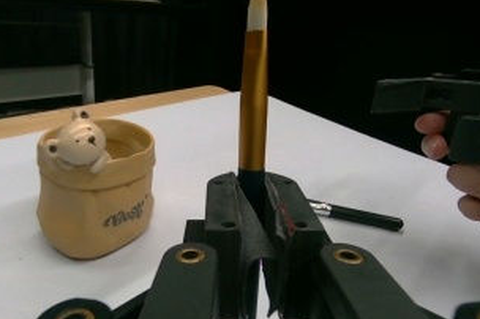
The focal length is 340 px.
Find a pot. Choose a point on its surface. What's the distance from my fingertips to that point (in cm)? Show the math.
Where the fingertips would meet: pixel (244, 209), depth ≈ 11.4 cm
Pot: pixel (95, 190), depth ≈ 21.7 cm
Ahead = object depth − fingertip depth = 21.7 − 11.4 = 10.3 cm
Right of the fingertips ≈ -8.6 cm
Down from the fingertips ≈ -0.5 cm
Distance = √(ahead² + right² + down²) = √(10.3² + (-8.6)² + (-0.5)²) = 13.4 cm
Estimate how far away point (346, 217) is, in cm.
33.4
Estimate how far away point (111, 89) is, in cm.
222.0
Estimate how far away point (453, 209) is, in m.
0.39
